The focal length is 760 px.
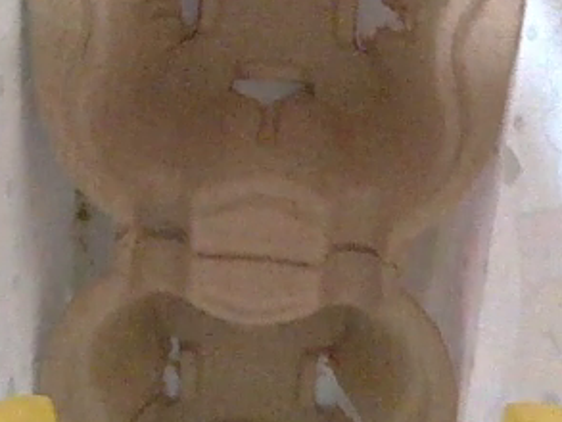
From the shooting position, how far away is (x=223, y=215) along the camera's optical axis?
0.179 meters

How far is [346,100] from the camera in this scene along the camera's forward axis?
0.611 feet

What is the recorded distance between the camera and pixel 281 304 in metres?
0.184

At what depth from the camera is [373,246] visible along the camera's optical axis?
18.3 centimetres

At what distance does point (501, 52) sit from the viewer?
154 mm

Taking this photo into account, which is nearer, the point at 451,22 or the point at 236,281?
the point at 451,22

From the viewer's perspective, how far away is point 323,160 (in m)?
0.181

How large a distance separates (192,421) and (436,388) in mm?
76

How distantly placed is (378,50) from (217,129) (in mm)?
43

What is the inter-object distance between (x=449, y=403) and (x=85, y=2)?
0.127 metres

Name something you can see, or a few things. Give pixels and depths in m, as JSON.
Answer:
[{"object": "brown cup carrier", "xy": [271, 160], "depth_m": 0.179}]

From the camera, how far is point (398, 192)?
17.7 centimetres

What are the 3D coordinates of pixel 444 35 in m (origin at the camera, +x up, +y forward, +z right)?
(0.037, 0.155, 0.034)

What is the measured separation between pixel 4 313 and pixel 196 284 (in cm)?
4.5

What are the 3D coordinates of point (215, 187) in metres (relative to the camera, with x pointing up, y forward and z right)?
(0.006, 0.178, -0.015)

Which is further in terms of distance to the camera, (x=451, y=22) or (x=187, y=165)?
(x=187, y=165)

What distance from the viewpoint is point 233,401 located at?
0.739 ft
